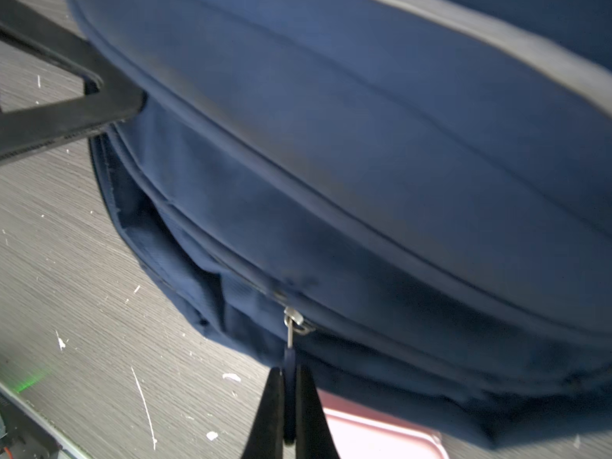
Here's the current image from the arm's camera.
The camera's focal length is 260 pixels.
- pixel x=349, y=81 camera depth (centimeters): 8.3
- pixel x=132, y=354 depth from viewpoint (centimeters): 24.2
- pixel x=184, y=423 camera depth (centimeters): 23.4
